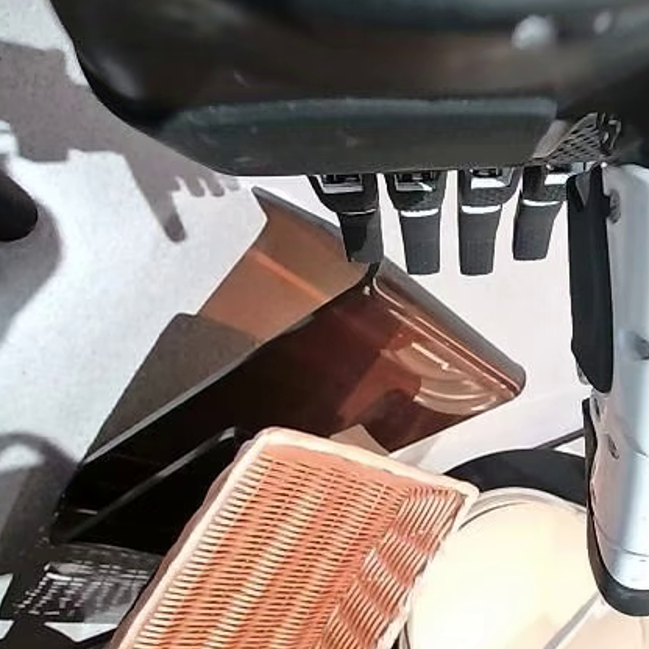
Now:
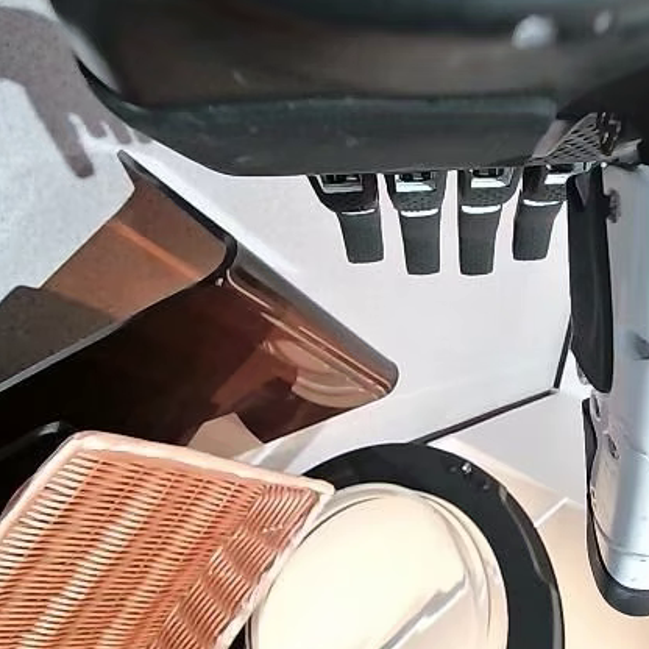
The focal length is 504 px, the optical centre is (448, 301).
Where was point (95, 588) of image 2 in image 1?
[270, 586]
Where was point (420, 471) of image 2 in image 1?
[552, 476]
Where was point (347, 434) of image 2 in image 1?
[459, 447]
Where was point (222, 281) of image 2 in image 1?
[368, 289]
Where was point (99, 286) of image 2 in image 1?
[242, 310]
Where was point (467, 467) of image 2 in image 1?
hidden
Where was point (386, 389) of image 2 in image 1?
[514, 391]
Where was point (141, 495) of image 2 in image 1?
[307, 494]
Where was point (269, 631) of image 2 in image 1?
[422, 633]
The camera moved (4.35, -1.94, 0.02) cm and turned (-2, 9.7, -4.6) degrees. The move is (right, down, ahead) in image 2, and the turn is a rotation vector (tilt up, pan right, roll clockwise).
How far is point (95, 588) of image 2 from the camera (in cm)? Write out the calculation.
In image 1: (270, 586)
Lens distortion: small
Corrected for the turn = (270, 586) rotated by (2, -9.7, 4.6) degrees = (148, 566)
Parallax in x = 148 - 95 = 53 px
Pixels from centre = 148 - 448 = -300 px
Depth = (focal length * move right - pixels from centre * move ahead) / parallax = (504 * 4.35 - (-300) * 0.02) / 53 = (2192.4 - (-6)) / 53 = 2198.4 / 53 = 41.5 cm
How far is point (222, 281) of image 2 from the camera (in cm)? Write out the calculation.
In image 1: (368, 289)
Lens distortion: small
Corrected for the turn = (368, 289) rotated by (2, -9.7, 4.6) degrees = (279, 260)
Parallax in x = 279 - 222 = 57 px
Pixels from centre = 279 - 448 = -169 px
Depth = (focal length * move right - pixels from centre * move ahead) / parallax = (504 * 4.35 - (-169) * 0.02) / 57 = (2192.4 - (-3.38)) / 57 = 2195.78 / 57 = 38.5 cm
